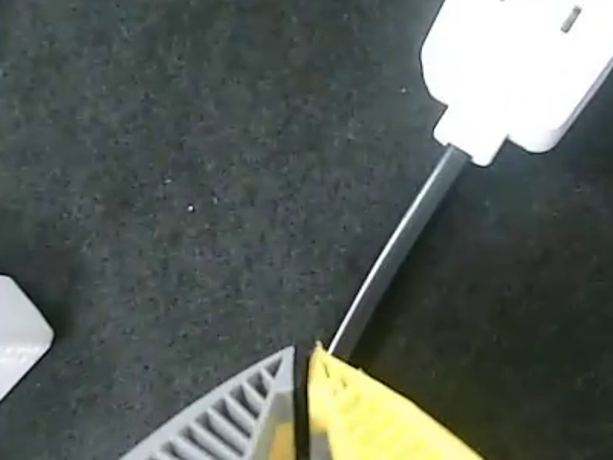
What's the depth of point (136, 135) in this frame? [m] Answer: approx. 0.161 m
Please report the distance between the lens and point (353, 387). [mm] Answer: approx. 116 mm
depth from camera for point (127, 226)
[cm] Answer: approx. 15.8 cm
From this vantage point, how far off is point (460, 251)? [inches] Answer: approx. 5.3 in
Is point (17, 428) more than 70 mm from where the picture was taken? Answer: yes
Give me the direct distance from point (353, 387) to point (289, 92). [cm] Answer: approx. 6.8 cm
